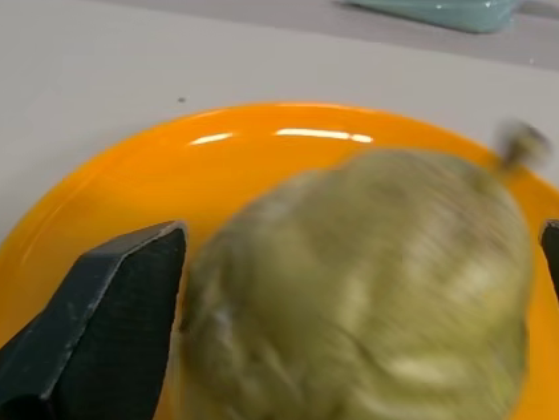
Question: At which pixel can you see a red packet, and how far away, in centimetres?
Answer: I'd need a view that shows the red packet, and this one doesn't.

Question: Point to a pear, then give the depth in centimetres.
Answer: <357, 319>, 7.0 cm

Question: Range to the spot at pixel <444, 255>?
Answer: The depth is 7.4 cm.

